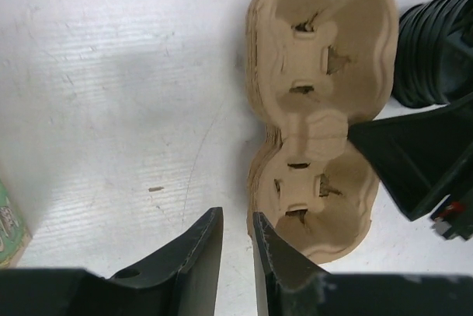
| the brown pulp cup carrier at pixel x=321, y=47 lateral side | Right. |
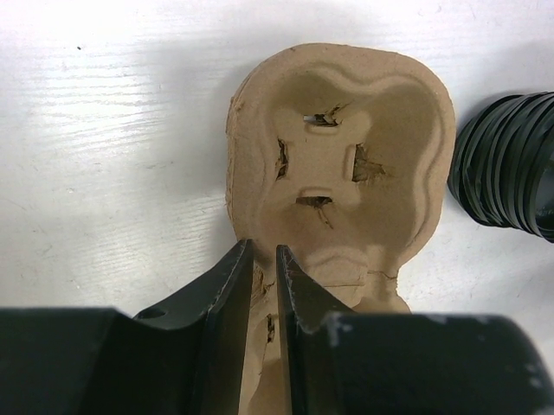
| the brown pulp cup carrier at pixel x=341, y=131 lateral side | Right. |
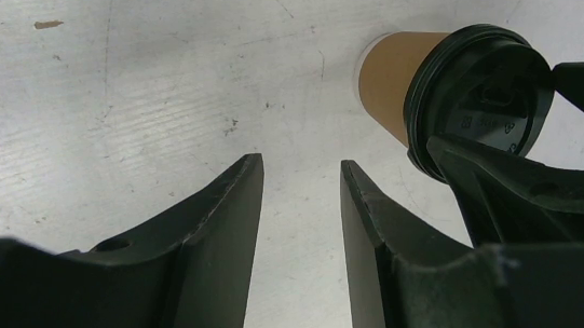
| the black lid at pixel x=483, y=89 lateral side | Right. |
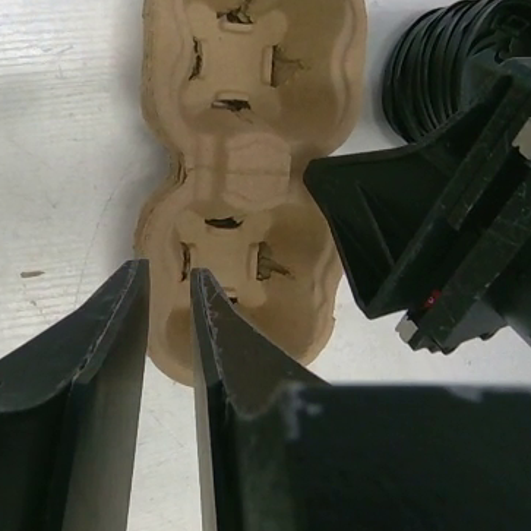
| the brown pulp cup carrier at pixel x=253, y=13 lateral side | Right. |
